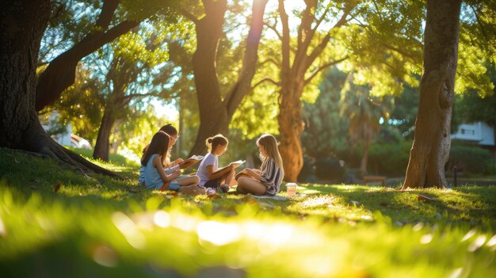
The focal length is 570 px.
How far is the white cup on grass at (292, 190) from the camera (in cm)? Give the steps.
Edges: (291, 182), (291, 197)
Real size: about 31.2 cm
Apparent size = 197 - 182 = 15 px
Distance = focal length * real size / apparent size = 570 * 31.2 / 15 = 1185.6 cm
